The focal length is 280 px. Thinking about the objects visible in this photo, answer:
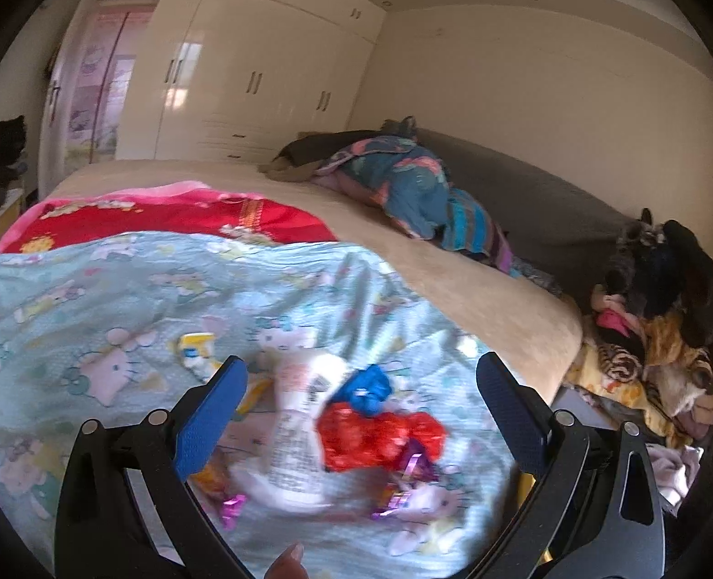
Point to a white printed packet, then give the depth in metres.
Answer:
(297, 430), 0.192 metres

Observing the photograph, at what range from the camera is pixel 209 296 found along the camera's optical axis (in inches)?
13.92

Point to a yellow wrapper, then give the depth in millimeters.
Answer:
(196, 352), 257 millimeters

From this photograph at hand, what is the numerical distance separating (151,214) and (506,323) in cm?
94.1

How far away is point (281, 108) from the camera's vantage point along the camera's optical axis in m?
2.256

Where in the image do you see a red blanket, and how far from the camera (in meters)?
[176, 217], 0.548 meters

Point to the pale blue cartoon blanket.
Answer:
(107,303)

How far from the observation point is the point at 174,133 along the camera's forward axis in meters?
1.780

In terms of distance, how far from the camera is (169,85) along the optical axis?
146.9cm

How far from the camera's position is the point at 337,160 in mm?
1387

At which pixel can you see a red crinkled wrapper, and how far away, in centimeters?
[377, 435], 22.2 centimeters

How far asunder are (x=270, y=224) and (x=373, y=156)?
0.840 metres

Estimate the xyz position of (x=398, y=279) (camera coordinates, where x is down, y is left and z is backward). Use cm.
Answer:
(-2.3, -10.0, -66.3)

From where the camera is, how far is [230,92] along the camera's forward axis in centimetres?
186.1

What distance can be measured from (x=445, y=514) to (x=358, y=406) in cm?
15.1

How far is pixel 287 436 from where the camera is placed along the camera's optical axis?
0.183m

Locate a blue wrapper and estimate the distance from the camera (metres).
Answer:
(365, 389), 0.281 metres

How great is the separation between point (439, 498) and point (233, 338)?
29.5cm

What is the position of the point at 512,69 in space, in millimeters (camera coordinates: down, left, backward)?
(-1673, -1187, -1385)

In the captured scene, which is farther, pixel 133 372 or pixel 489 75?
pixel 489 75

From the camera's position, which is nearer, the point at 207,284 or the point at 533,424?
the point at 533,424

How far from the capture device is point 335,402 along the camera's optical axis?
0.807 feet

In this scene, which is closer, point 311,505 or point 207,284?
point 311,505
